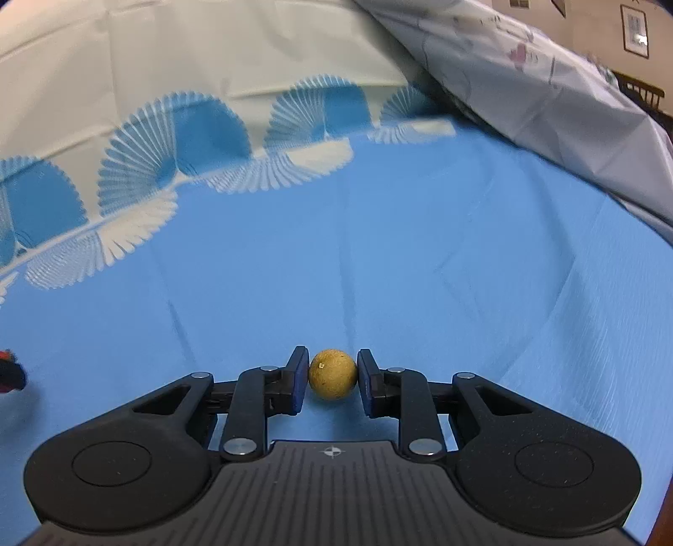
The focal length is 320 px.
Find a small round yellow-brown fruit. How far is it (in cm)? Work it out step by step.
Location: (332, 370)
Edge pixels: (317, 394), (347, 354)
Apparent size = sqrt((347 - 317)**2 + (394 - 354)**2) = 50 px
True size ~ 2.1 cm
Distance from the camera = focal length * true size / apparent size = 320 * 2.1 / 50 = 13.4 cm
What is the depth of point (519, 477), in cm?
4.2
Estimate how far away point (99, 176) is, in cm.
35.8
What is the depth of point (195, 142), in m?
0.434
